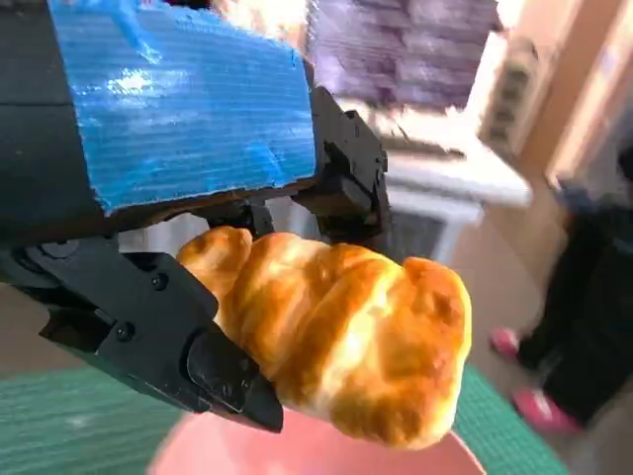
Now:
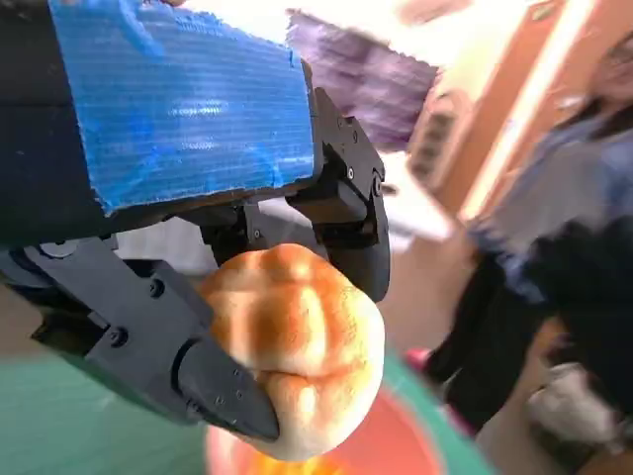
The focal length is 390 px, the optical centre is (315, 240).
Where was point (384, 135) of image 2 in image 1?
[437, 91]
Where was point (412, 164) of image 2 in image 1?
[484, 127]
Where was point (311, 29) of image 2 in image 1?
out of view
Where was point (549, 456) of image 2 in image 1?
out of view
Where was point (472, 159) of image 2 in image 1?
[555, 113]
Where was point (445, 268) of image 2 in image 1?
[533, 239]
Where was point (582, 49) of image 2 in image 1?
out of view
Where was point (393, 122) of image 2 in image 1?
[447, 75]
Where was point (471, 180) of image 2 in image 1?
[556, 137]
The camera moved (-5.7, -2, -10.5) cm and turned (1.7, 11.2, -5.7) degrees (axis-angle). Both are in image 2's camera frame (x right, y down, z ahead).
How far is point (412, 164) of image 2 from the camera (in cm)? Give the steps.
Match in image 1: (484, 127)
Lens distortion: small
Corrected for the turn = (484, 127) rotated by (-1.7, -11.2, 5.7) degrees = (408, 159)
Disparity in y = 159 - 164 = -5 px, too small to triangulate
Depth by eye ~ 454.9 cm
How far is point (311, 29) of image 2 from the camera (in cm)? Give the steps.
Match in image 1: out of view, so can't triangulate
Depth by eye ~ 111.4 cm
